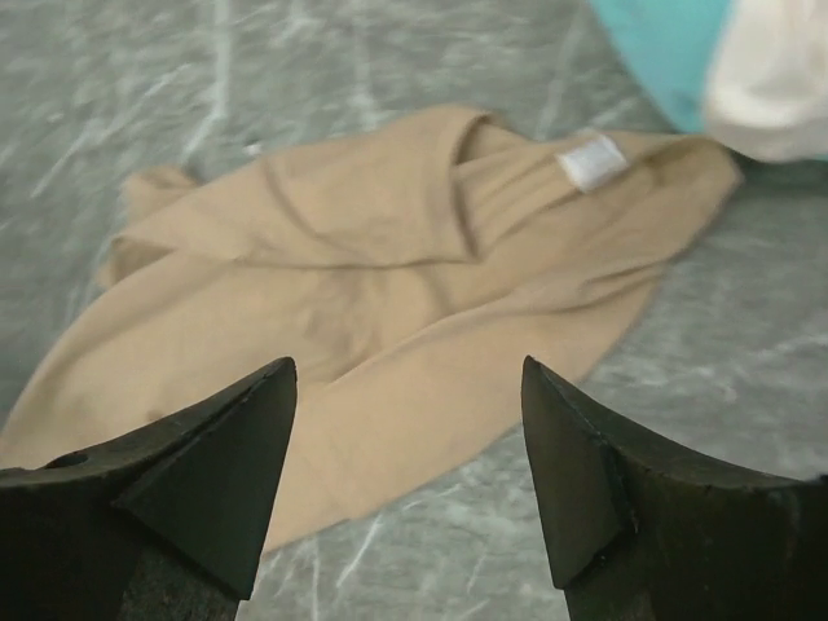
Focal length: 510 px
Q: In the real world, how wide is the white label in centimeters? Roughly is fine. Tell me briefly.
A: Somewhere near 3 centimeters.
Q: Tell which is farther away: the white label or the teal t-shirt. Tell me briefly.
A: That would be the white label.
Q: Not the pixel distance, the real one: how far is the teal t-shirt at [666, 39] from the white label at [591, 161] in centimeters? Roughly is fine. Tell me briefly.
A: Looks like 8 centimeters.
